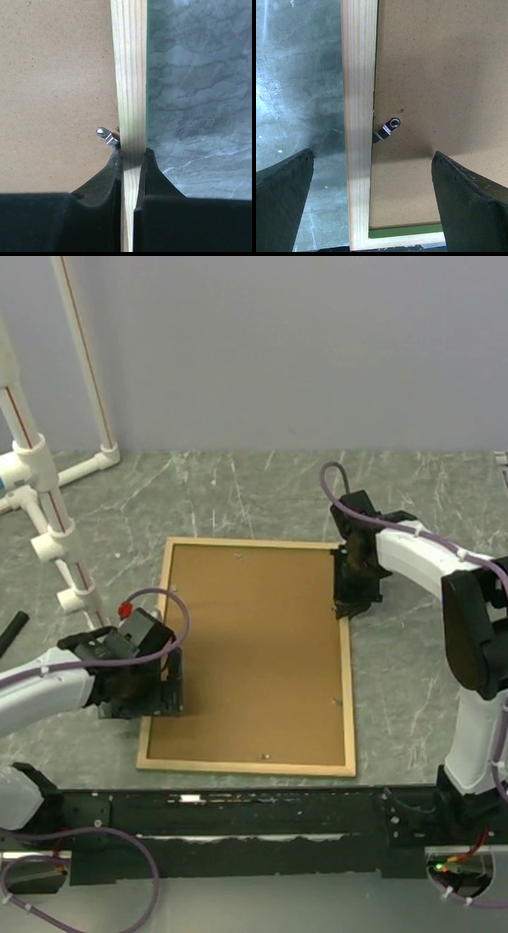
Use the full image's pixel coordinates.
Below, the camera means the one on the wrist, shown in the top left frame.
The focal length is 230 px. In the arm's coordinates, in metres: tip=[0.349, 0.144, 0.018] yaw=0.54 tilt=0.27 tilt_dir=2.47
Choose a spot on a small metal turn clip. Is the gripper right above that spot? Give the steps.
Small metal turn clip: pixel (106, 134)
Going straight down, the gripper lands at: (137, 142)
Error right in the image ≈ -0.021 m
Error up in the image ≈ 0.008 m
Image right, in the arm's axes = (cos(yaw), sin(yaw)) = (cos(0.54), sin(0.54)) = (0.858, 0.514)
Image up, in the arm's axes = (-sin(yaw), cos(yaw)) = (-0.514, 0.858)
Move = error right × image right + error up × image up = -0.021 × (0.858, 0.514) + 0.008 × (-0.514, 0.858) = (-0.022, -0.004) m
New position = tip + move = (0.349, 0.144) + (-0.022, -0.004) = (0.327, 0.140) m
Length of the move = √((-0.022)² + (-0.004)²) = 0.022 m
Lined up (within 0.02 m)? 0.022 ≥ 0.02, so no
